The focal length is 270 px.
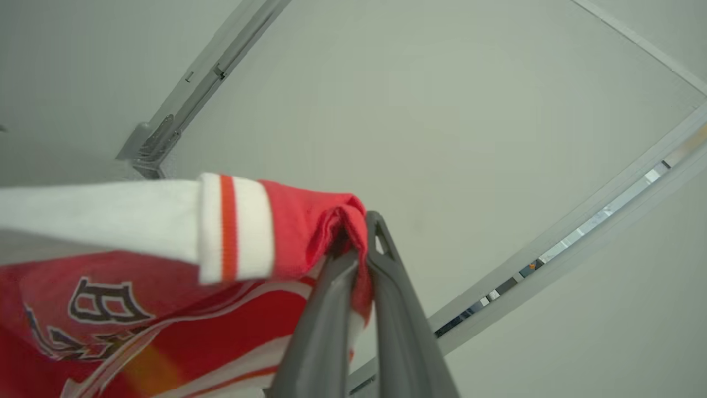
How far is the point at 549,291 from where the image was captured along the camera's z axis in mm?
520

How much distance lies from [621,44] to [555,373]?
2.262 feet

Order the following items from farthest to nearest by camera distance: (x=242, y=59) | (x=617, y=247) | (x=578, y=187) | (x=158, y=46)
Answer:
(x=242, y=59) → (x=158, y=46) → (x=578, y=187) → (x=617, y=247)

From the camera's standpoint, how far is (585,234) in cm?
49.5

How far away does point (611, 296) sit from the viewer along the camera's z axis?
460mm

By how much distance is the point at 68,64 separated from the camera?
612 mm

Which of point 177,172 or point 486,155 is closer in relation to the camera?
point 486,155

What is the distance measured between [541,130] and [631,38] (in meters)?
0.245

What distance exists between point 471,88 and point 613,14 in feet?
1.050

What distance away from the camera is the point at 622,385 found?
485 mm

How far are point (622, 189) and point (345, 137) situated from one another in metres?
0.612

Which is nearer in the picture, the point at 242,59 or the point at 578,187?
the point at 578,187

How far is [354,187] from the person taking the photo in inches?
27.97

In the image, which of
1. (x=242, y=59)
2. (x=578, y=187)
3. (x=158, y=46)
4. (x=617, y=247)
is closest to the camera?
(x=617, y=247)

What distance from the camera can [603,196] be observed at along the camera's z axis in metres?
0.524

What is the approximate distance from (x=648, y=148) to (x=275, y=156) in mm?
867

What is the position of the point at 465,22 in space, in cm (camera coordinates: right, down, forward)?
(27.9, -43.4, 65.7)

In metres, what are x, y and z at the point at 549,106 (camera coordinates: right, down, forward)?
(0.439, -0.203, 0.591)

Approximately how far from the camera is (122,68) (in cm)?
70.2

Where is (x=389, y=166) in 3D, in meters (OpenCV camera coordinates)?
(0.095, -0.080, 0.700)

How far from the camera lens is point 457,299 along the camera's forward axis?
616 mm

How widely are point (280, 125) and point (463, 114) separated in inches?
20.30

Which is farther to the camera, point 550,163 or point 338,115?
point 338,115
